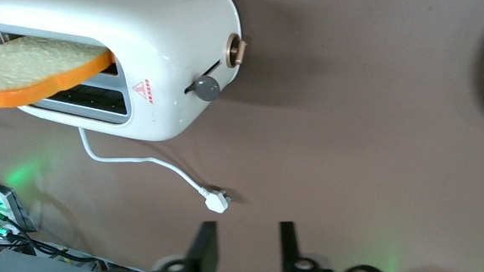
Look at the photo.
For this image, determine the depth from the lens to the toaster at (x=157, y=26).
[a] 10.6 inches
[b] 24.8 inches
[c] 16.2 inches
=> a
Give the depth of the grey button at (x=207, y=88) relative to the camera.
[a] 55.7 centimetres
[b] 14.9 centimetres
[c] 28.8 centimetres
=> c
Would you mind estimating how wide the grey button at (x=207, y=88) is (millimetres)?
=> 24 millimetres
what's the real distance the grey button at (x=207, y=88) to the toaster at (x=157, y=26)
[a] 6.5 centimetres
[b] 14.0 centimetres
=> a
